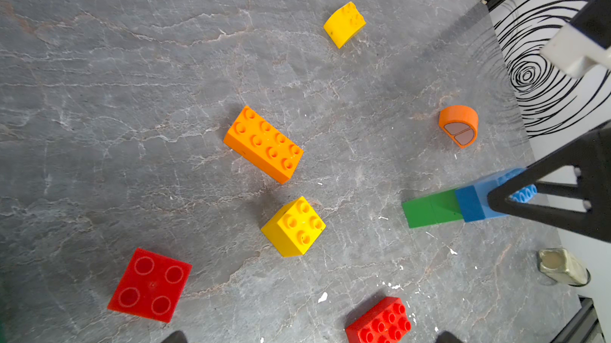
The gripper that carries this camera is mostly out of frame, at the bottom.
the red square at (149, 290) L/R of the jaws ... Left
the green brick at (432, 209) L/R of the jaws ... Right
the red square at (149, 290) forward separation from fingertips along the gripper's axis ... 4.1 cm
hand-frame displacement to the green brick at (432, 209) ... 13.5 cm right, 5.3 cm down, 18.6 cm forward
